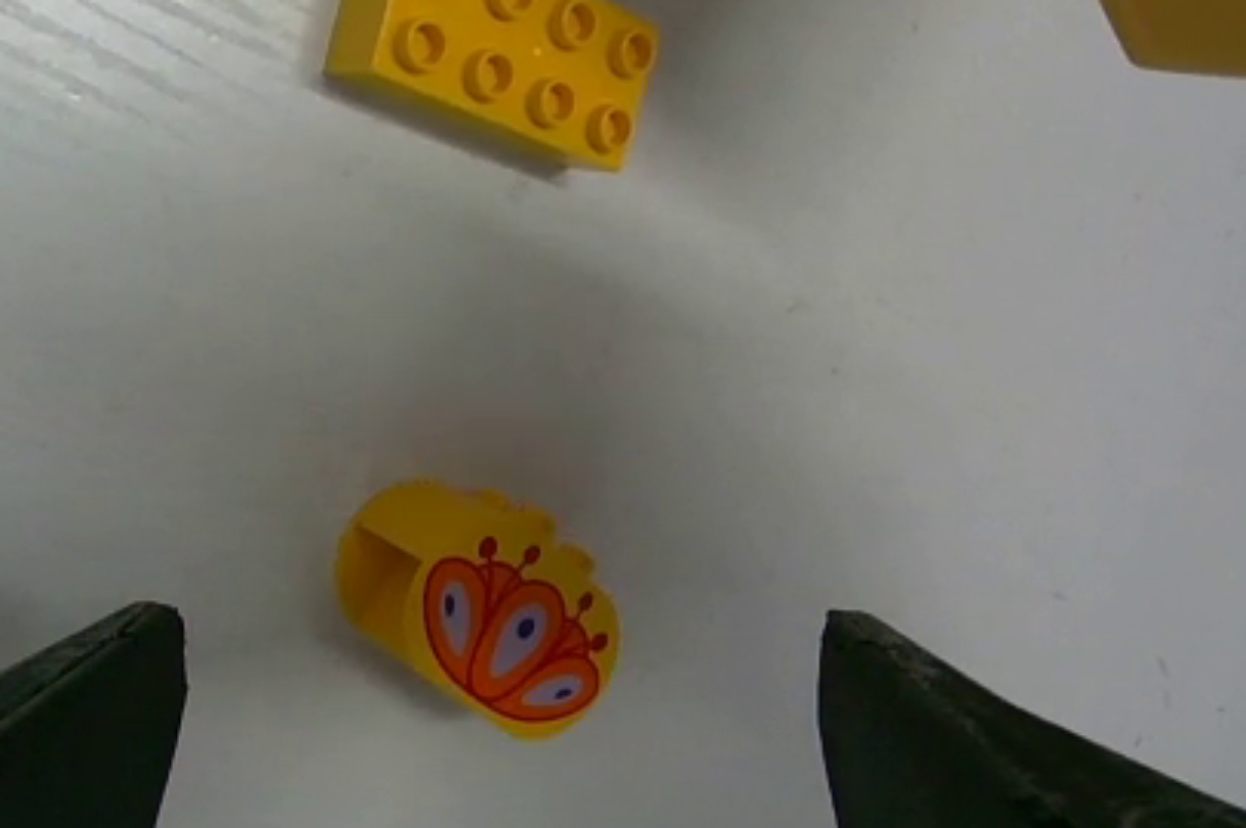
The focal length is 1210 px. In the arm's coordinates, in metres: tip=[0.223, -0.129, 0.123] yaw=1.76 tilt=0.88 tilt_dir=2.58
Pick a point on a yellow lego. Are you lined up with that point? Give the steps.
Yellow lego: pixel (461, 29)
Spot straight below the gripper: (148, 459)
Gap right in the image: about 0.058 m
Gap up in the image: about 0.079 m
Image right, in the arm's axes = (cos(yaw), sin(yaw)) = (cos(1.76), sin(1.76)) = (-0.188, 0.982)
Image up, in the arm's axes = (-sin(yaw), cos(yaw)) = (-0.982, -0.188)
Move = gap right * image right + gap up * image up = 0.058 * (-0.188, 0.982) + 0.079 * (-0.982, -0.188) = (-0.088, 0.042) m
New position = tip + move = (0.223, -0.129) + (-0.088, 0.042) = (0.135, -0.087) m
Distance to move = sqrt((-0.088)^2 + 0.042^2) = 0.098 m
Lined up (within 0.02 m)? 0.098 >= 0.02, so no
